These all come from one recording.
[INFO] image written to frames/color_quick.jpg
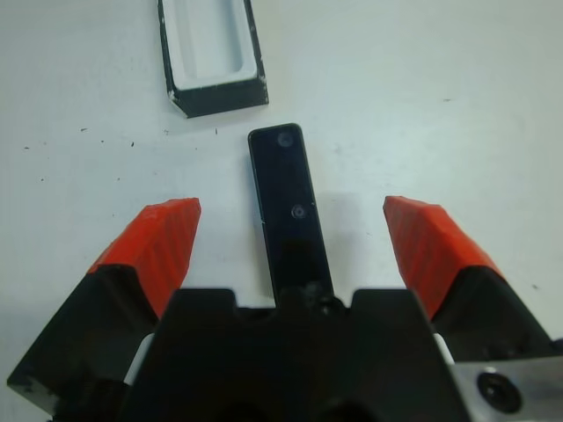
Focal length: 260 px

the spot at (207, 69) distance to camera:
147 mm
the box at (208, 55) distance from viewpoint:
148 mm
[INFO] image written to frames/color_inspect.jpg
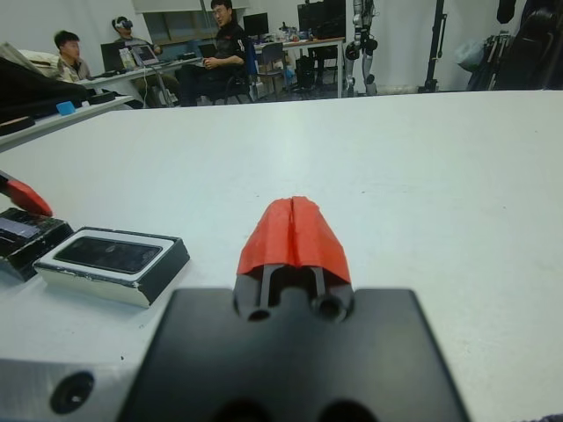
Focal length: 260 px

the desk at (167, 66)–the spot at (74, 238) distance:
2347 mm
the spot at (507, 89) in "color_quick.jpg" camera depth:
145 mm
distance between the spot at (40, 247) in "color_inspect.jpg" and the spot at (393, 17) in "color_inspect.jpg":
2922 mm
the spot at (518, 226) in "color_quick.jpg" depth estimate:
136 mm
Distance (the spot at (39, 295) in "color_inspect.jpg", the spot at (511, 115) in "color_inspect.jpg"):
586 mm
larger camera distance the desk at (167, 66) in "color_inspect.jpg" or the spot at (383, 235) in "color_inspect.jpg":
The desk at (167, 66) in "color_inspect.jpg"
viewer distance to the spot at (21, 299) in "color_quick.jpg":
136 mm
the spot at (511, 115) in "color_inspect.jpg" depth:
378 mm
